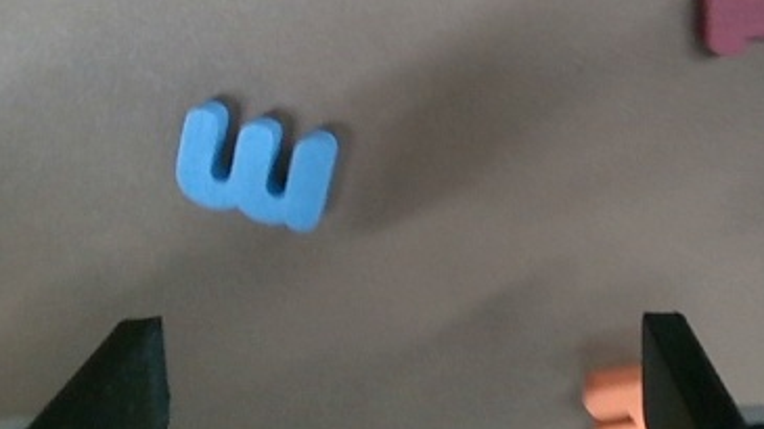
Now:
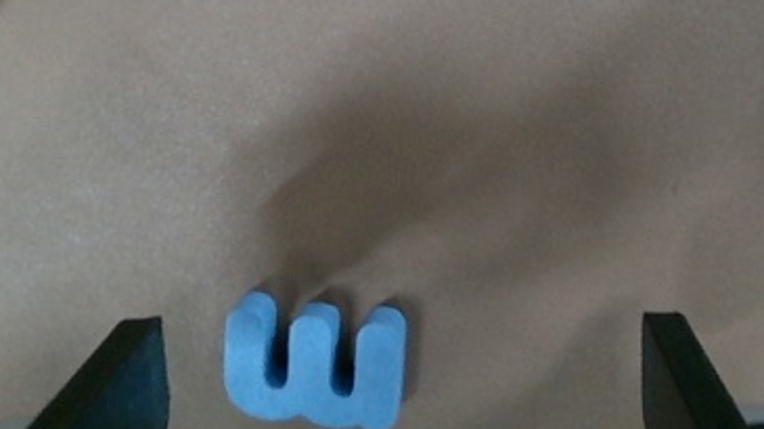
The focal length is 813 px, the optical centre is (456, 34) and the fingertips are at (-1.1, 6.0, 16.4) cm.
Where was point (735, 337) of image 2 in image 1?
[607, 199]
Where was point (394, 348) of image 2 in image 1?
[325, 164]
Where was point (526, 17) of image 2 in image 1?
out of view
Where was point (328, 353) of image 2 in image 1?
[268, 159]
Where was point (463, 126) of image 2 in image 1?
out of view
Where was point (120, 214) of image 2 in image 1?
[105, 15]
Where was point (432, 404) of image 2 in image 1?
[350, 213]
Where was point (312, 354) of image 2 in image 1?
[255, 158]
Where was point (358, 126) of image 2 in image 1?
out of view
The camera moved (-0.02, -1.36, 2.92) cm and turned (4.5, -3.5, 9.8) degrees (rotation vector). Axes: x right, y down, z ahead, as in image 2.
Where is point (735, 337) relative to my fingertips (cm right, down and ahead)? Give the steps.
In image 1: (607, 199)
Lens distortion: small
Without the rotation = (607, 199) rotated by (-4.5, 3.5, -9.8) degrees = (695, 236)
Parallax in y = 236 - 337 = -101 px
Pixels from centre = 236 - 34 = 202 px
Depth = (focal length × move down - pixels from centre × move ahead) / parallax = (813 × (-1.36) - 202 × 2.92) / (-101) = (-1105.68 - 589.84) / (-101) = -1695.52 / (-101) = 16.8 cm
Right of the camera = (x - centre x) × depth / focal length = (735 - 456) × 16.8 / 813 = 5.8 cm
Down from the camera = (y - centre y) × depth / focal length = (337 - 34) × 16.8 / 813 = 6.3 cm
Offset = (right, down, depth) - fingertips = (5.8, 6.3, 16.8) - (-1.1, 6.0, 16.4) = (6.9, 0.3, 0.4) cm
If I closed now, would that point be between the fingertips? no
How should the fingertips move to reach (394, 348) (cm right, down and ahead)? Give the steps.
In image 1: (325, 164)
Lens distortion: small
Without the rotation = (325, 164) rotated by (-4.5, 3.5, -9.8) degrees = (403, 246)
Parallax in y = 246 - 348 = -102 px
Pixels from centre = 246 - 34 = 212 px
Depth = (focal length × move down - pixels from centre × move ahead) / parallax = (813 × (-1.36) - 212 × 2.92) / (-102) = (-1105.68 - 619.04) / (-102) = -1724.72 / (-102) = 16.9 cm
Right of the camera = (x - centre x) × depth / focal length = (394 - 456) × 16.9 / 813 = -1.3 cm
Down from the camera = (y - centre y) × depth / focal length = (348 - 34) × 16.9 / 813 = 6.5 cm
Offset = (right, down, depth) - fingertips = (-1.3, 6.5, 16.9) - (-1.1, 6.0, 16.4) = (-0.2, 0.5, 0.5) cm
If I closed now, would that point be between the fingertips? maybe
